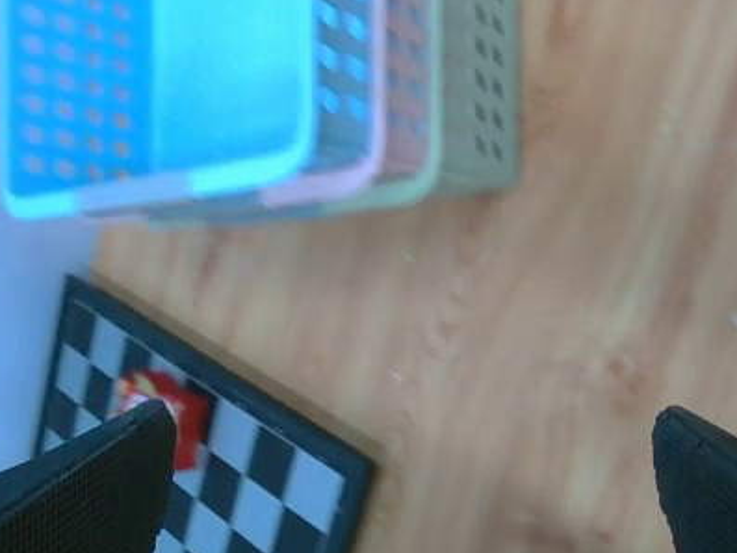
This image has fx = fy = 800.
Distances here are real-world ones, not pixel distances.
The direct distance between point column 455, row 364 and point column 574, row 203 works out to 0.10 meters.
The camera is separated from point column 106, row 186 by 0.34 meters.
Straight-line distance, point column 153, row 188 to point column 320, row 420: 0.20 meters.
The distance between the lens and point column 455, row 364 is 0.41 meters.
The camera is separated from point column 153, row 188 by 0.32 meters.
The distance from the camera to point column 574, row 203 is 0.37 meters.
